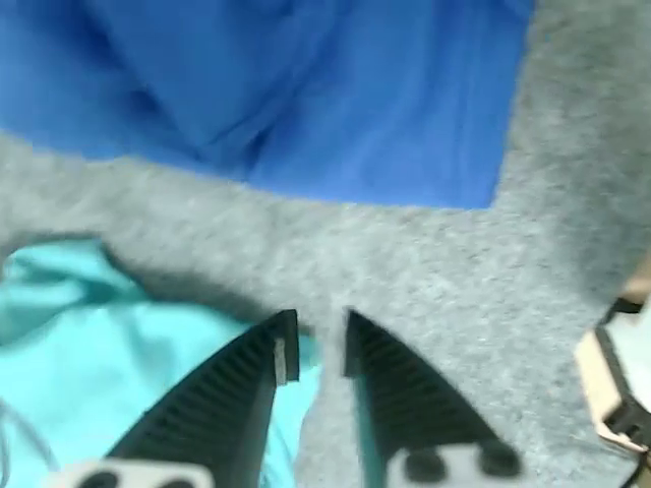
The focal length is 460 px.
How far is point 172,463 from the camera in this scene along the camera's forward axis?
0.257 ft

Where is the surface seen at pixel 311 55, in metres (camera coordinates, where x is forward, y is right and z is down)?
(0.158, -0.004, -0.065)

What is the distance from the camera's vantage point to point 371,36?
0.158 meters

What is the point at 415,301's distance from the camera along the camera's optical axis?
0.681ft

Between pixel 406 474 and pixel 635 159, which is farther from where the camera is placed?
pixel 635 159

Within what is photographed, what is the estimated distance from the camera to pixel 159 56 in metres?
0.131

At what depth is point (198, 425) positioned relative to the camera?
87 mm

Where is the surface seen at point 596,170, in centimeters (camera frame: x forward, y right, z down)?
(18.6, 11.0, -3.0)

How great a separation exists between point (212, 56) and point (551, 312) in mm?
179

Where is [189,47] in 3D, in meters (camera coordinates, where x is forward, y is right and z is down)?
(0.131, -0.038, -0.056)

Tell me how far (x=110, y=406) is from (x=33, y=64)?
130mm

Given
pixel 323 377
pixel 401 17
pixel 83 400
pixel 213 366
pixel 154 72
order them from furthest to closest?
pixel 323 377
pixel 83 400
pixel 401 17
pixel 154 72
pixel 213 366

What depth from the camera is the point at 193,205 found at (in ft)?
0.615

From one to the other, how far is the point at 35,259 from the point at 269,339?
0.389ft

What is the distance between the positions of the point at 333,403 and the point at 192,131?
15.1 cm

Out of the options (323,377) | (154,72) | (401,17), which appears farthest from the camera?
(323,377)

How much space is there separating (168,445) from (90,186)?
0.436 ft

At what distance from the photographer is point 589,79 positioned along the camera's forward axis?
0.567 ft

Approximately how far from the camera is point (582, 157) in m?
0.184

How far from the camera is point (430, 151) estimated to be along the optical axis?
0.579ft

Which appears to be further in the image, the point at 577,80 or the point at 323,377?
the point at 323,377

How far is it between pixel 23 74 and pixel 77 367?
4.26 inches

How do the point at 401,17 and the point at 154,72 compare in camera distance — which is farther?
the point at 401,17
